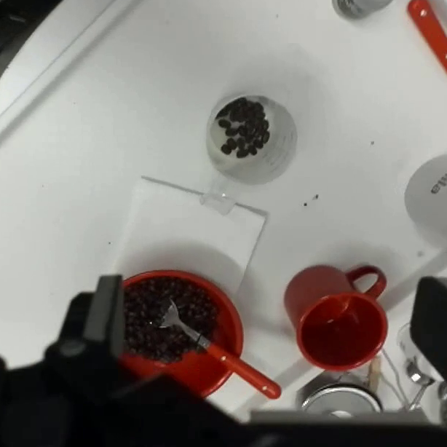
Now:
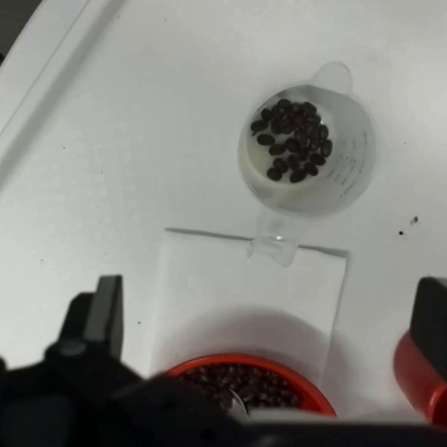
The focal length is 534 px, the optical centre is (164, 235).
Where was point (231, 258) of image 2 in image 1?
[185, 205]
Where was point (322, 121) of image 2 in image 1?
[265, 117]
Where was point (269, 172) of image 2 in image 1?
[223, 148]
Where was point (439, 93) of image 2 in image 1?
[346, 111]
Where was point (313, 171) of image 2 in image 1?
[253, 152]
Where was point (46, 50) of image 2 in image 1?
[72, 27]
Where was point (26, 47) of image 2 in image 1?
[57, 21]
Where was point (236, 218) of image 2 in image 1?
[194, 177]
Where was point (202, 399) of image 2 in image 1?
on the gripper
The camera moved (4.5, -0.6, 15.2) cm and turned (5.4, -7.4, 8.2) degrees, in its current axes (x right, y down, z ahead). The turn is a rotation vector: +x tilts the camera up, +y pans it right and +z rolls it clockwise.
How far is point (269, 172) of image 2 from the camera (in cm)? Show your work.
Match in image 1: (223, 148)
Lens distortion: small
Corrected for the turn = (223, 148) rotated by (-5.4, 7.4, -8.2) degrees = (283, 185)
Parallax in x = 283 - 269 = 14 px
Pixels from centre = 283 - 164 = 119 px
Depth = (focal length · move right - pixels from centre · move ahead) / parallax = (534 · 4.5 - 119 · 15.2) / 14 = (2403 - 1808.8) / 14 = 594.2 / 14 = 42.4 cm
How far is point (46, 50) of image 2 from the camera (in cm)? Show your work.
Match in image 1: (72, 27)
Lens distortion: small
Corrected for the turn = (72, 27) rotated by (-5.4, 7.4, -8.2) degrees = (120, 95)
Parallax in x = 120 - 46 = 74 px
Pixels from centre = 120 - 164 = -44 px
Depth = (focal length · move right - pixels from centre · move ahead) / parallax = (534 · 4.5 - (-44) · 15.2) / 74 = (2403 - (-668.8)) / 74 = 3071.8 / 74 = 41.5 cm
